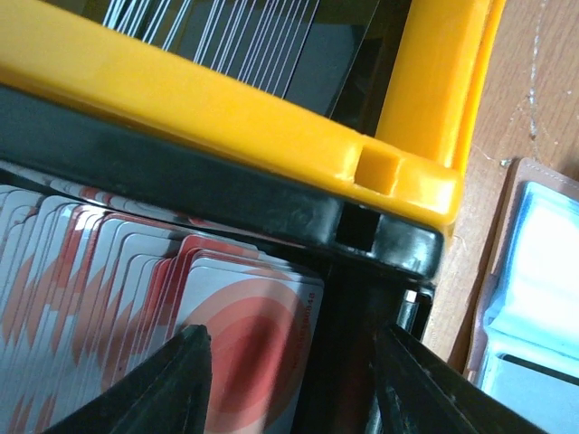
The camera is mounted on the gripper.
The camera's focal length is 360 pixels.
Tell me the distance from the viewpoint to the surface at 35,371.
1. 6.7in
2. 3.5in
2. 3.5in
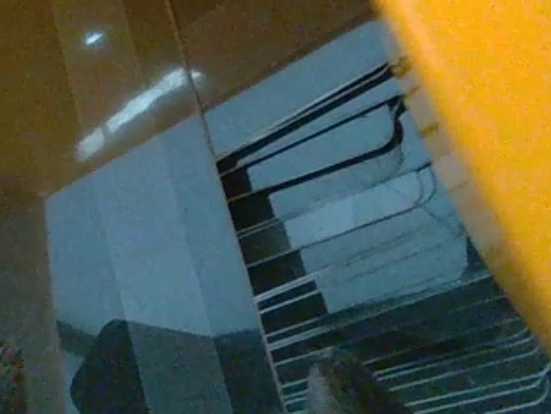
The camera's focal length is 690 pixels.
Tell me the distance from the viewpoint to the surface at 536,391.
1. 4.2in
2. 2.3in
1. 4.2in
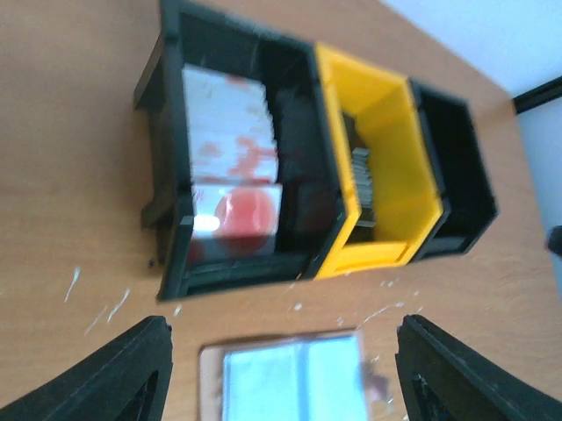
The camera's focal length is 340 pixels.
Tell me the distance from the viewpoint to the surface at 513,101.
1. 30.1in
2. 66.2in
1. 30.1in
